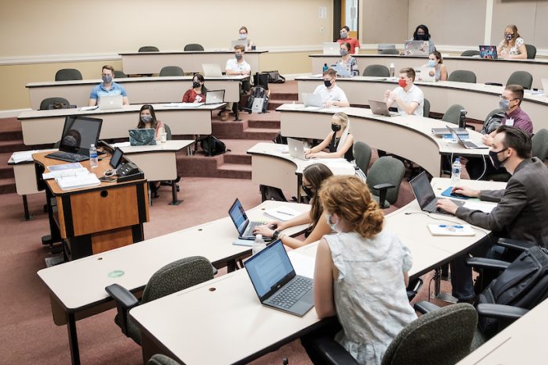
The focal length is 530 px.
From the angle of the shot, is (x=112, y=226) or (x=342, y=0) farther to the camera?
(x=342, y=0)

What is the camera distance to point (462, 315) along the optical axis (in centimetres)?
206

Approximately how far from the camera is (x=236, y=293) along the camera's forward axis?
8.99 feet

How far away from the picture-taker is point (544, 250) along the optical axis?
8.92ft

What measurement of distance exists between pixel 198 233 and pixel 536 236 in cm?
223

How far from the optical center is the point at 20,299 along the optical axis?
4.49 meters

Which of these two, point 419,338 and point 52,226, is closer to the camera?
point 419,338

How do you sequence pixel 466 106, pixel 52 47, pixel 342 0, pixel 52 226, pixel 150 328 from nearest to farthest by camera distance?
pixel 150 328 → pixel 52 226 → pixel 466 106 → pixel 52 47 → pixel 342 0

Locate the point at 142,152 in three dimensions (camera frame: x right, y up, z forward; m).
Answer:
(-1.59, 0.36, 6.46)

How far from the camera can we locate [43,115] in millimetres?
7502

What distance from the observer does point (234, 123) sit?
9.02m

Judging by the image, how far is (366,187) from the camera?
2.38m

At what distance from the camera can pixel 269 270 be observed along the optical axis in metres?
2.71

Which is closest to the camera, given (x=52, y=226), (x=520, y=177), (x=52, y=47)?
(x=520, y=177)

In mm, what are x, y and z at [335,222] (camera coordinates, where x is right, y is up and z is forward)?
(284, -183, 2458)

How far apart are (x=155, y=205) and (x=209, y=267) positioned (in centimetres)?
403

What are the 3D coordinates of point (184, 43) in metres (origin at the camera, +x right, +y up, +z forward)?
(-2.10, 3.30, 12.39)

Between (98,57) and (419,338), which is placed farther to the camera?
(98,57)

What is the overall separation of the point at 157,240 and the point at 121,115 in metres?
4.76

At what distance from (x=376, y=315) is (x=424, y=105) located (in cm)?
566

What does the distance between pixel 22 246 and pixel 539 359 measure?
516cm

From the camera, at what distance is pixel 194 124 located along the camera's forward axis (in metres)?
8.05

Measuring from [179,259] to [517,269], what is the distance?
5.97ft
